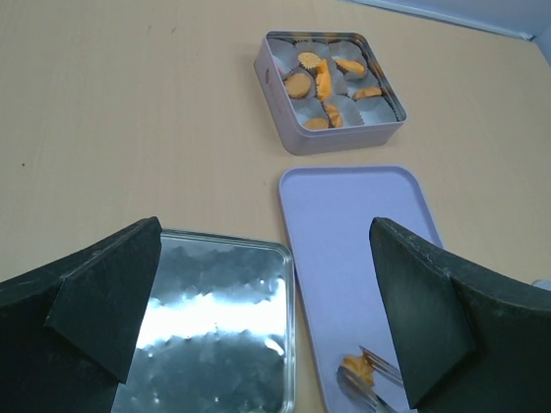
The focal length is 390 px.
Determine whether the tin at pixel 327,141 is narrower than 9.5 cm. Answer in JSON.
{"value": false}
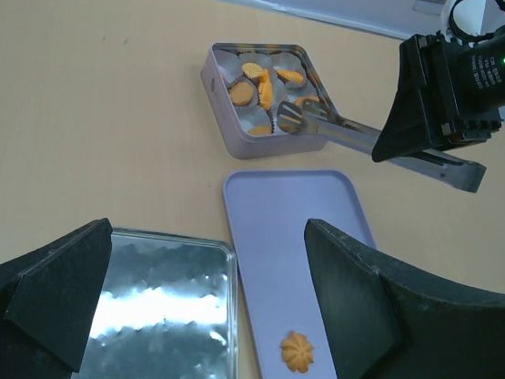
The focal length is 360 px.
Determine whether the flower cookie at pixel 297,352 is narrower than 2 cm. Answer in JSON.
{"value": false}
